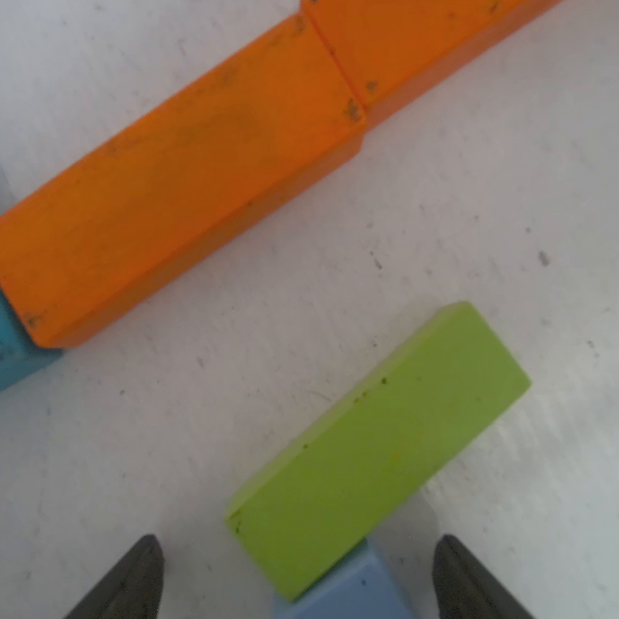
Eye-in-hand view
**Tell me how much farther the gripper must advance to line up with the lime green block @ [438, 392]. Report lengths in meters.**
0.007 m along the approach axis.

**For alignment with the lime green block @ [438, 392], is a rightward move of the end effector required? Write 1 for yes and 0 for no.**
1

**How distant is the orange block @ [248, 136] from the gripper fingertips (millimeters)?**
It's 94 mm.

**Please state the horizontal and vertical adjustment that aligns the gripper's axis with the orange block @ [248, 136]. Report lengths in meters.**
Move the gripper 0.007 m left and 0.088 m up.

